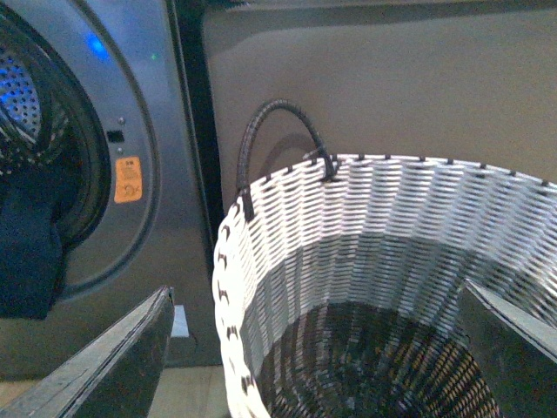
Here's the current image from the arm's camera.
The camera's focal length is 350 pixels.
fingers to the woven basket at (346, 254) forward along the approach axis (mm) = 239
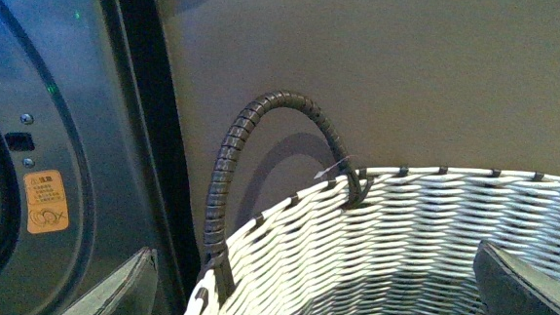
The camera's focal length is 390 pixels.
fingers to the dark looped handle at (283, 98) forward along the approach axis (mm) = 159
